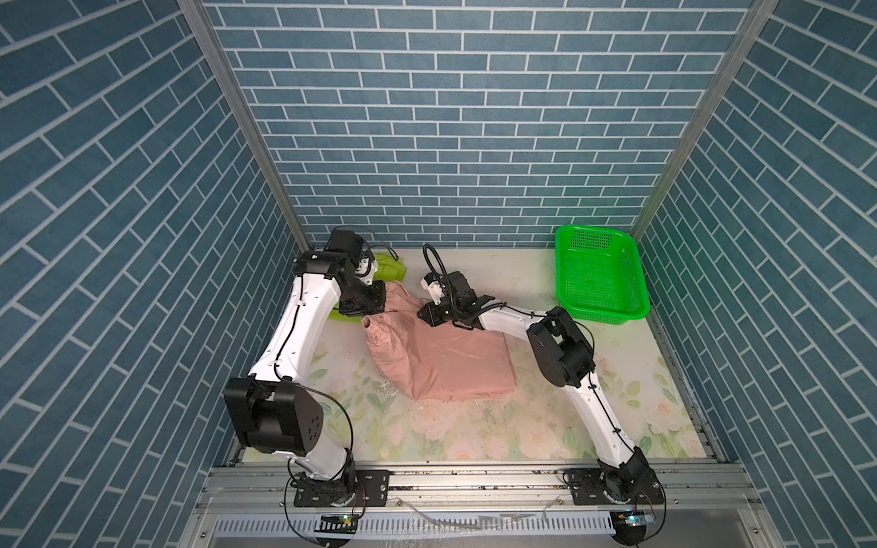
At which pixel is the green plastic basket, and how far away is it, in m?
(600, 272), 1.182 m
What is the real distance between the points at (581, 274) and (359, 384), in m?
0.806
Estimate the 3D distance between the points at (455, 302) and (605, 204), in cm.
65.9
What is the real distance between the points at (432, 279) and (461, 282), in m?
0.130
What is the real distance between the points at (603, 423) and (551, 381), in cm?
12.5
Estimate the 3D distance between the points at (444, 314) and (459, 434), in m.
0.303
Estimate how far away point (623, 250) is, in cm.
117.3
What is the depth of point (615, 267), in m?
1.202
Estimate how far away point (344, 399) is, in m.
0.888
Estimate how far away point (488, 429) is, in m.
0.840
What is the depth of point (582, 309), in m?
0.970
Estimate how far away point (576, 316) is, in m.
1.022
